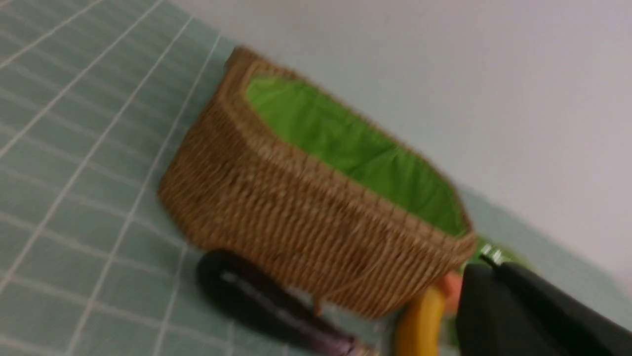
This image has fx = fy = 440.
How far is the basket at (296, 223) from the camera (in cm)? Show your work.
True span ≈ 24.3 cm
Opposite edges: (190, 128), (448, 271)
Span in the image = √((448 − 190)² + (271 − 128)²) = 295 px
Depth = focal length × true span ÷ span in the image = 440 × 24.3 ÷ 295 = 36.2 cm
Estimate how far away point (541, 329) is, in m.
0.088
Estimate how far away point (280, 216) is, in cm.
33.9
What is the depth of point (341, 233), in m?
0.347
